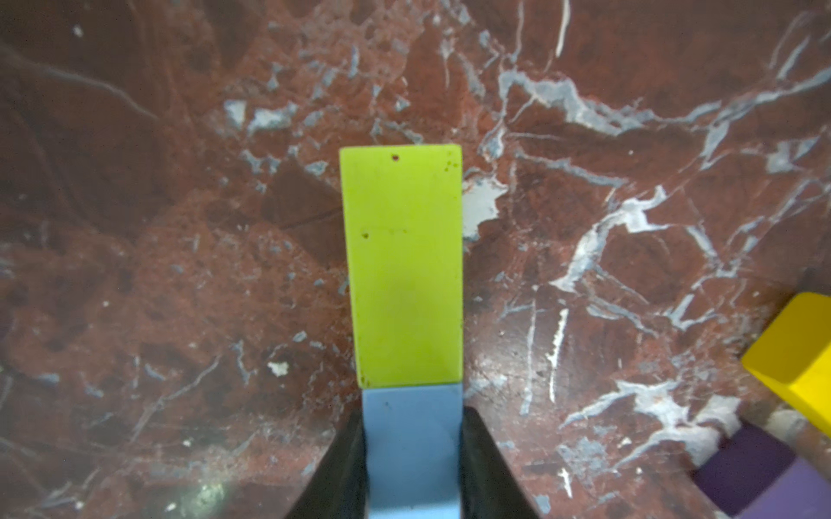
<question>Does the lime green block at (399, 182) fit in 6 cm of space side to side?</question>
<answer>Yes</answer>
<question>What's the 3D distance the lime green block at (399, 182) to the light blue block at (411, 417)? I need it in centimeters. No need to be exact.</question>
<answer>Roughly 6 cm</answer>
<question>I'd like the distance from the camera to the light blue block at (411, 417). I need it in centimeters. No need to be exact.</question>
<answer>Roughly 8 cm</answer>
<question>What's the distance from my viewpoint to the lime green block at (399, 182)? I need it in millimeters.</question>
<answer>Roughly 71 mm</answer>
